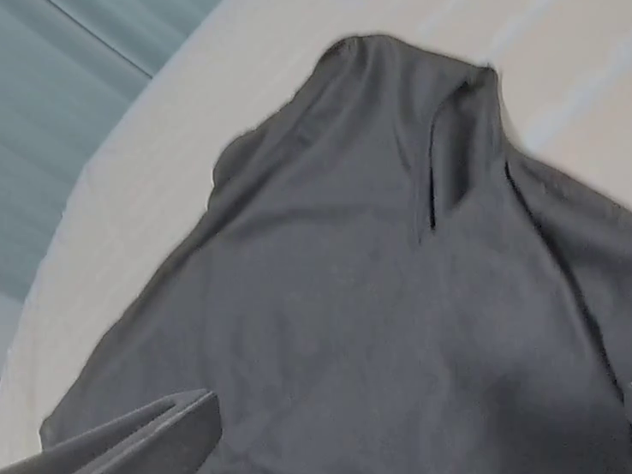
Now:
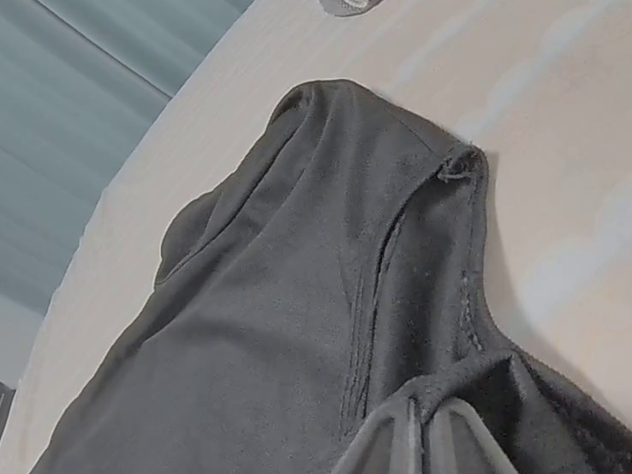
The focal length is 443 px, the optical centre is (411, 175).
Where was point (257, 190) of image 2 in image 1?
[309, 116]
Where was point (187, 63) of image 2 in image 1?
[168, 43]
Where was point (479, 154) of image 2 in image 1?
[490, 70]
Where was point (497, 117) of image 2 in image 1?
[499, 50]
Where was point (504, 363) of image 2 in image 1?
[520, 161]
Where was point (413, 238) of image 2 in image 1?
[453, 119]
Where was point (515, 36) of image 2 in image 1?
[507, 1]
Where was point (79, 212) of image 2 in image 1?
[57, 192]
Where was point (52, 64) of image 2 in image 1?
[34, 43]
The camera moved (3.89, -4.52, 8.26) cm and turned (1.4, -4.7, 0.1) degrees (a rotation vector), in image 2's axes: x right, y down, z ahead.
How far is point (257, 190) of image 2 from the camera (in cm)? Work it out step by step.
Match in image 1: (309, 116)
Lens distortion: small
Without the rotation = (309, 116) rotated by (-1.4, 4.7, -0.1) degrees = (347, 128)
Parallax in x = 347 - 257 = 90 px
Pixels from centre = 347 - 411 = -64 px
Depth = (focal length · move right - pixels from centre · move ahead) / parallax = (443 · 3.89 - (-64) · 8.26) / 90 = (1723.27 - (-528.64)) / 90 = 2251.91 / 90 = 25.0 cm
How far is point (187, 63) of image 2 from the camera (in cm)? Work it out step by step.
Match in image 1: (168, 43)
Lens distortion: too large to triangulate
Estimated depth ≈ 148.2 cm
